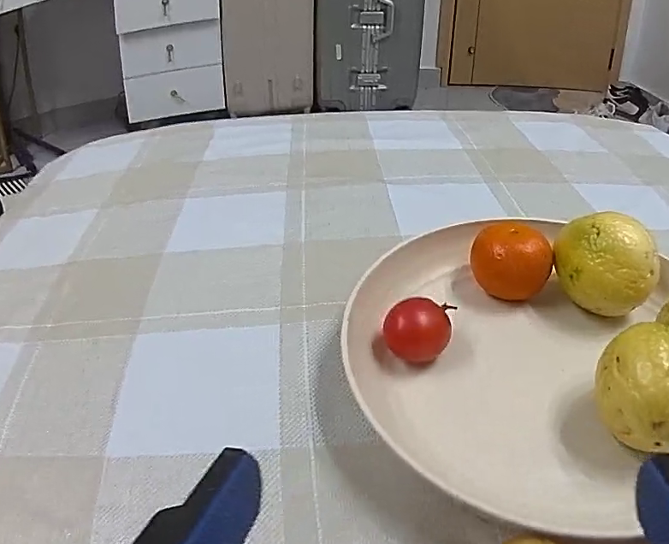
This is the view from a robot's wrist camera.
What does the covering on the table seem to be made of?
Woven fabric
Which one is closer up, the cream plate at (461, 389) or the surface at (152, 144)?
cream plate at (461, 389)
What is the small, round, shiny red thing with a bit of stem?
It looks like a small tomato.
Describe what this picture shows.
A round cream plate holding a small tomato, an orange citrus fruit and some yellow-green fruits sits on a table with a checked cloth, with drawers, suitcases and a wooden door in the background and dark blue gripper tips at the bottom edge.
